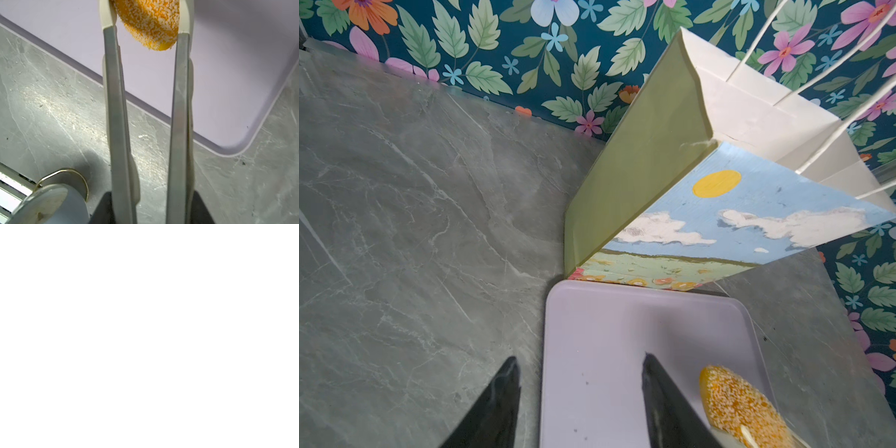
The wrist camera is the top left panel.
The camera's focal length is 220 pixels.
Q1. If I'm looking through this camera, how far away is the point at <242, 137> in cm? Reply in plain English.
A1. 30.0 centimetres, roughly.

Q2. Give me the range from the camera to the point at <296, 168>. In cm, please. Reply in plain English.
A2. Around 31.4 centimetres.

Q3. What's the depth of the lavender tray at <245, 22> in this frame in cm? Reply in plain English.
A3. About 26.9 centimetres.

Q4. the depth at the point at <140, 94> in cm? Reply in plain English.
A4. Depth: 28.8 centimetres.

